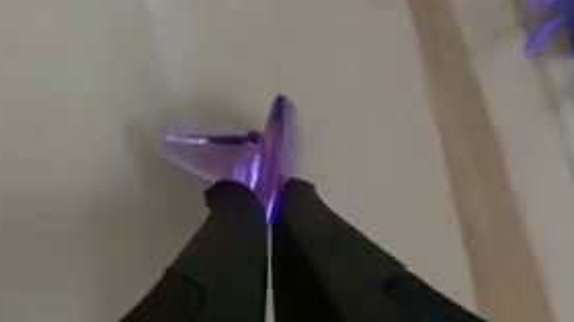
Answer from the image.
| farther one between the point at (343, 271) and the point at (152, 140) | point at (152, 140) |
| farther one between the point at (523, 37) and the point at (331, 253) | point at (523, 37) |
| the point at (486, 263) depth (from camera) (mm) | 122 |
